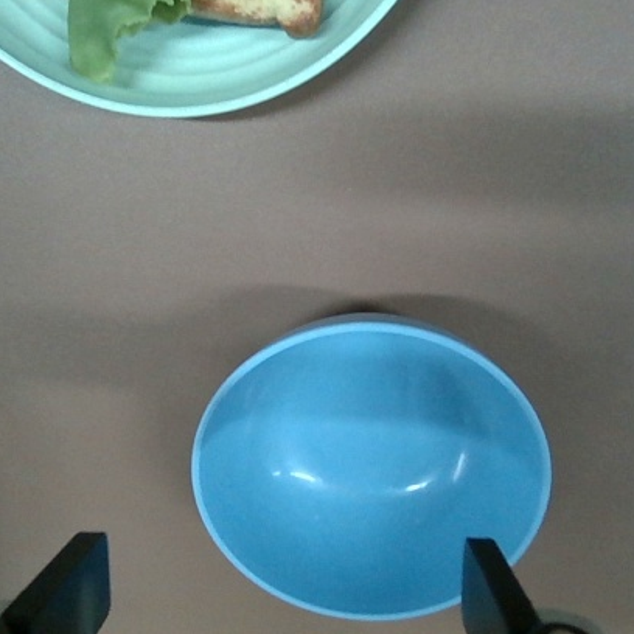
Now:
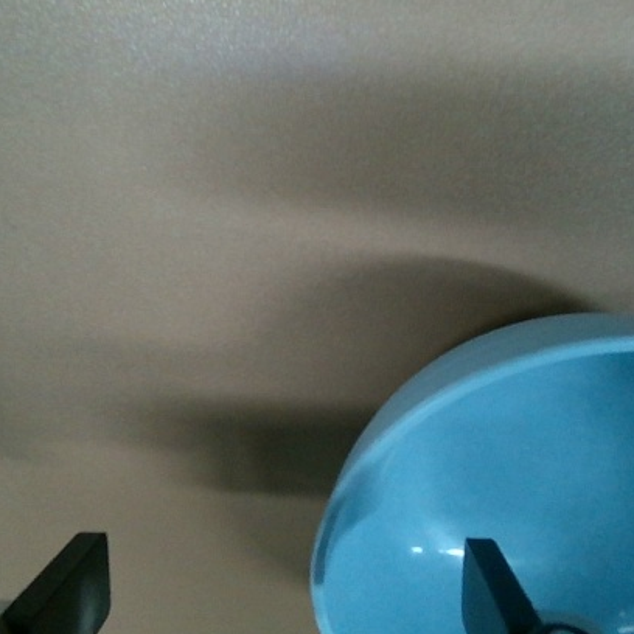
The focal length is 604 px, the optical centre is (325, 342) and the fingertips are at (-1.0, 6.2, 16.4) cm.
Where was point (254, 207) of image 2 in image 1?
[166, 263]
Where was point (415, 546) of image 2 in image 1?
[276, 470]
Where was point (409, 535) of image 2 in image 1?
[272, 461]
